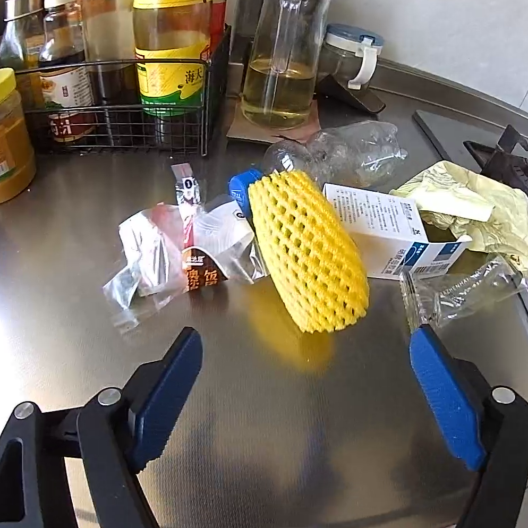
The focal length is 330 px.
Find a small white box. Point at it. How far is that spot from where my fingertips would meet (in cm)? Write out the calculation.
Where the fingertips would meet: at (308, 330), depth ≈ 13.1 cm
Small white box: at (386, 227), depth ≈ 20.4 cm
Ahead = object depth - fingertip depth = 20.4 - 13.1 = 7.3 cm
Right of the fingertips ≈ 5.0 cm
Down from the fingertips ≈ -4.6 cm
Distance = √(ahead² + right² + down²) = √(7.3² + 5.0² + (-4.6)²) = 10.0 cm
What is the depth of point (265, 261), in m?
0.178
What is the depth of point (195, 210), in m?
0.173
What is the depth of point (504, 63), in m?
0.486
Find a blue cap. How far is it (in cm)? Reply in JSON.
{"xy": [239, 184], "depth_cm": 20.9}
